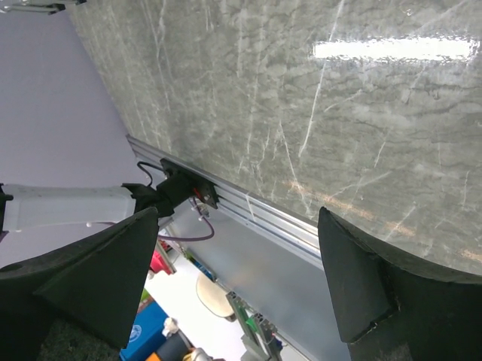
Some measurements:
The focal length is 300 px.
lateral correction for the rail @ column 256, row 218 = Right by 21 millimeters.
remaining stroke from the fingertips to the rail @ column 256, row 218 = 201 millimeters.
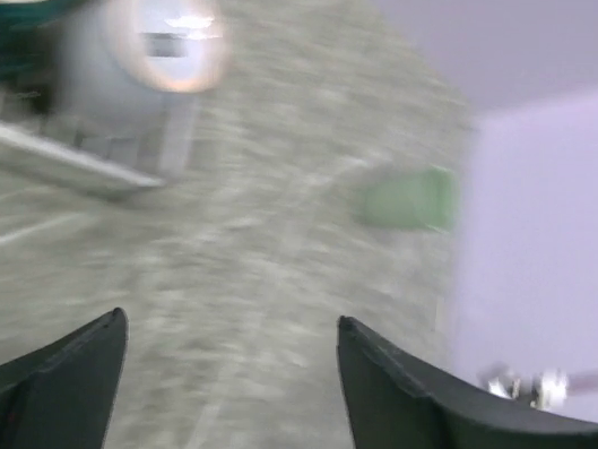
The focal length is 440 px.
lateral correction for the pale cup @ column 143, row 59 = Left by 54 millimeters.
remaining stroke from the fingertips to the pale cup @ column 143, row 59 = 163 millimeters.
